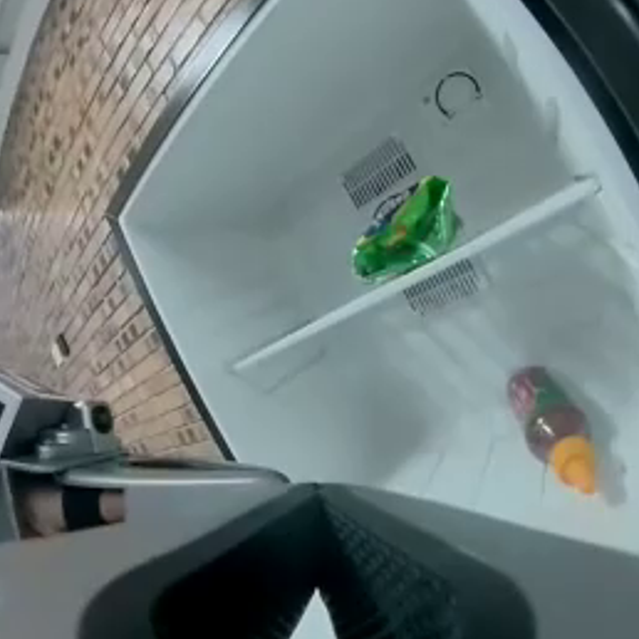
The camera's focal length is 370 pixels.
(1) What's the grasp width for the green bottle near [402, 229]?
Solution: 4.4cm.
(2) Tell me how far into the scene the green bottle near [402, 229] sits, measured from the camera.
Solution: 26.1cm.
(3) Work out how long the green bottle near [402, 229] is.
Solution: 8.7cm.
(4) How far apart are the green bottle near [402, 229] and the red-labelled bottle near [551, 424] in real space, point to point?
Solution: 19.6cm.
